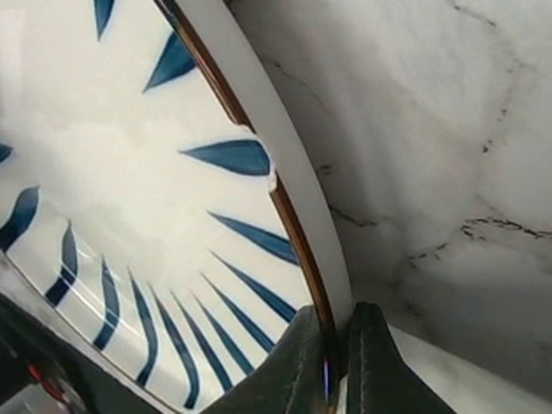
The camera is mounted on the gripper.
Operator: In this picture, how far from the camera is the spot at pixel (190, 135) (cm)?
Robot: Roughly 15.6 centimetres.
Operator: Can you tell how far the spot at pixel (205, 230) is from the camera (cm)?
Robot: Roughly 17.7 centimetres.
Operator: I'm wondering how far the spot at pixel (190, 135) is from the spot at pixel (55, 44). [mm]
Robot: Roughly 47 millimetres.
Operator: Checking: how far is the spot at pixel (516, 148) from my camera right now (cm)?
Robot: Roughly 9.7 centimetres.
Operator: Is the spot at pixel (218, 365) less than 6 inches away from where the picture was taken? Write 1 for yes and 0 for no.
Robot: 0
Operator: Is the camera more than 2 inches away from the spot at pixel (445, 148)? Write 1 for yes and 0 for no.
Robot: 1
